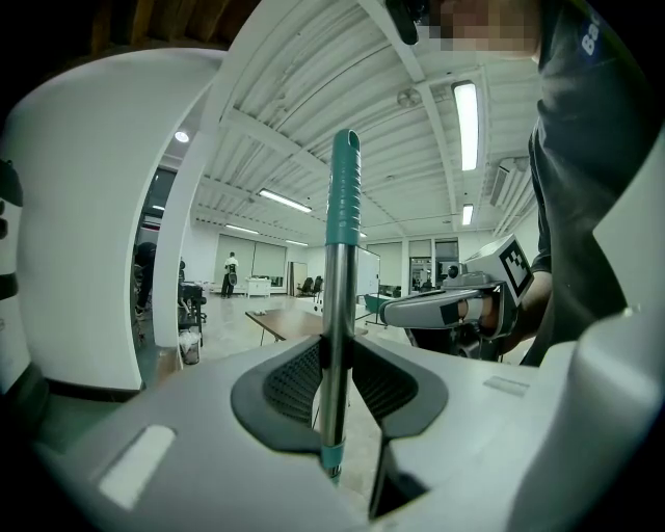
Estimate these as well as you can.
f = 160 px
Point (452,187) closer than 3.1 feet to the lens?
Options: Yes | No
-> No
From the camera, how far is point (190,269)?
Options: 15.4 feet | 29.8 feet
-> 15.4 feet
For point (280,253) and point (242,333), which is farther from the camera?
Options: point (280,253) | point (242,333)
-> point (280,253)
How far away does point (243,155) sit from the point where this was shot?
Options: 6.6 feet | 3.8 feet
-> 6.6 feet
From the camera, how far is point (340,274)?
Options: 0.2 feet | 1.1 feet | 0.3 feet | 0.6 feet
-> 0.3 feet
